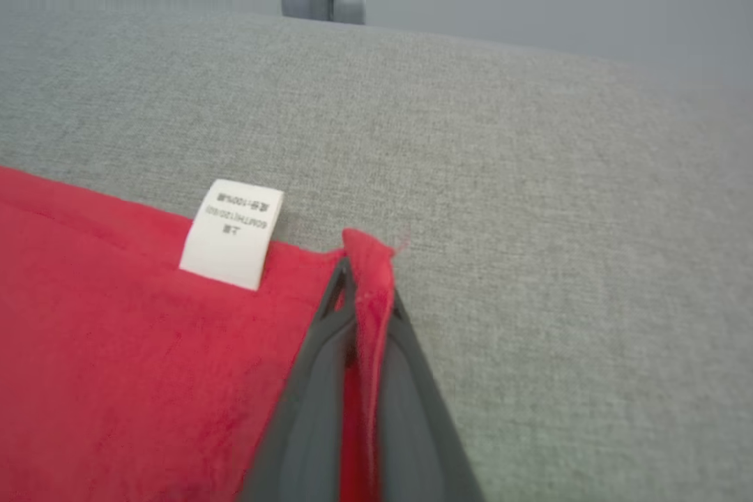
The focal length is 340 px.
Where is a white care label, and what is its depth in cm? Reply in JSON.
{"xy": [233, 233], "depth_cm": 9.9}
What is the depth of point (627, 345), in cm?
10.4
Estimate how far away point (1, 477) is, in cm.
7.6
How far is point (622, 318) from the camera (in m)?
0.11
